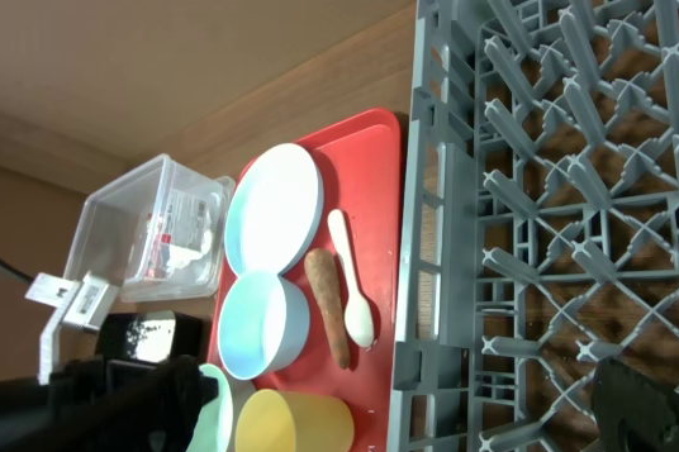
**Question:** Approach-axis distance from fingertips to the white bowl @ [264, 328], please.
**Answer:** 32.4cm along the approach axis.

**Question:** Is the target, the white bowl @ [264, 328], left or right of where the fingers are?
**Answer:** Pretty sure it's left.

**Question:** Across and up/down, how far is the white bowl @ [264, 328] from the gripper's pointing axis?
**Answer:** Go 16.0cm to the left and 24.4cm down.

